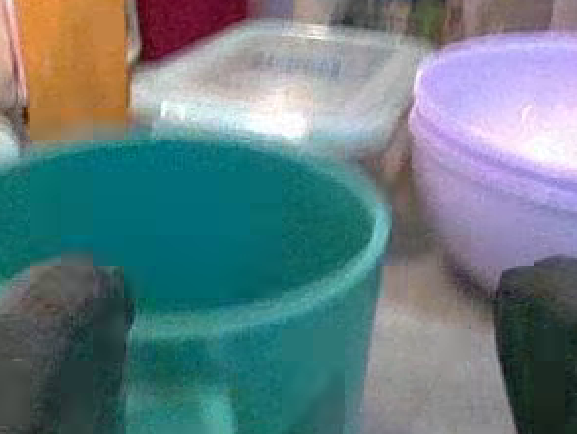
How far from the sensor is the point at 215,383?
0.393 feet

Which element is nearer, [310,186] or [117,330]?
[117,330]

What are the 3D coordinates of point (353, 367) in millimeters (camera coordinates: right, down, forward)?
(12, 28, 147)

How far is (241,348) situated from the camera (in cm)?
12.0

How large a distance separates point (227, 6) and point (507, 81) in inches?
10.75

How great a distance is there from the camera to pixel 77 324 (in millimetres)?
78

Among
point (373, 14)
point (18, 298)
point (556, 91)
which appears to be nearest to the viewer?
point (18, 298)

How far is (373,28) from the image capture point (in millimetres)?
536

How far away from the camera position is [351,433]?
0.16 meters

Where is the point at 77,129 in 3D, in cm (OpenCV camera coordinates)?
(-9.3, -3.9, 35.5)

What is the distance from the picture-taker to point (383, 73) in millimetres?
353

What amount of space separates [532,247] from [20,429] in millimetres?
208

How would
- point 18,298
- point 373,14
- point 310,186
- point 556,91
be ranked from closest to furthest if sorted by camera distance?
point 18,298, point 310,186, point 556,91, point 373,14

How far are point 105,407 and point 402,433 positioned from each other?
0.505 ft

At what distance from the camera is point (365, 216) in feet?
0.53

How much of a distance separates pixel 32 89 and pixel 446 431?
0.23 metres

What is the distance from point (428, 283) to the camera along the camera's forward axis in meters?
0.31

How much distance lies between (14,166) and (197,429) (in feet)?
0.27

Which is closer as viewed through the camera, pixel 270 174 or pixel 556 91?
pixel 270 174

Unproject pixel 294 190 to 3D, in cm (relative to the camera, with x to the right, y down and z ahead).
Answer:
(0.1, -0.6, 18.2)

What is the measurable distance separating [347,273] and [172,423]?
1.57 inches

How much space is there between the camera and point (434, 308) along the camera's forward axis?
290mm
